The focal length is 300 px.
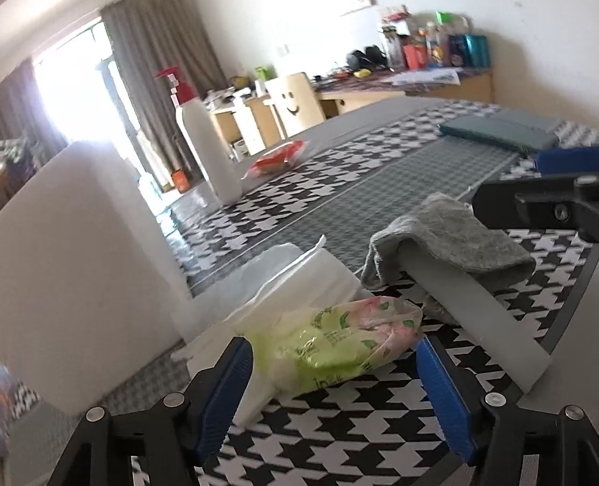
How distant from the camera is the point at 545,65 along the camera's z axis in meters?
0.627

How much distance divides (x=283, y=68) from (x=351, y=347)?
248.4 cm

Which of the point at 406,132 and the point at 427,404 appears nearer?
the point at 427,404

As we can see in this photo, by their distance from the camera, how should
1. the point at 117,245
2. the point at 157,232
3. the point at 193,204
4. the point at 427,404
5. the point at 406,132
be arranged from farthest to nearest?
the point at 193,204 > the point at 406,132 > the point at 157,232 > the point at 117,245 > the point at 427,404

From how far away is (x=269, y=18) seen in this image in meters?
1.839

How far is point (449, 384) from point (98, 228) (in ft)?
0.627

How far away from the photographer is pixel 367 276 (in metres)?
0.179

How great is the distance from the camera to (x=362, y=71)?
109.8 cm

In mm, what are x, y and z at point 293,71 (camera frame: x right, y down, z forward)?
(-82, -1350, 2045)

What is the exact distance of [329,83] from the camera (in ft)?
3.688

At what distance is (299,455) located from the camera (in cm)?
11.6

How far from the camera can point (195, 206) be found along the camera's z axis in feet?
1.388

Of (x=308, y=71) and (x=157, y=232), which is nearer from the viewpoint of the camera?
(x=157, y=232)

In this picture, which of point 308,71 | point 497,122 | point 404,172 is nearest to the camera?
point 404,172

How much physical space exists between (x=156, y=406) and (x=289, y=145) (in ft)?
1.285

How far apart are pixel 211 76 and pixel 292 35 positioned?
1.869 meters

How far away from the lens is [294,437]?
0.408ft

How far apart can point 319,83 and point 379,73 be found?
303mm

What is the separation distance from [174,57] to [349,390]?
396.7 centimetres

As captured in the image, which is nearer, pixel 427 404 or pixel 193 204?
pixel 427 404

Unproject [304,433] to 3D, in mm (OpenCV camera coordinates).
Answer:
(0, 94, 124)

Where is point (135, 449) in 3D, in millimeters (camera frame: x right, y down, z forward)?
(-50, 58, 60)

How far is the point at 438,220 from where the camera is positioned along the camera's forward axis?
0.155 m
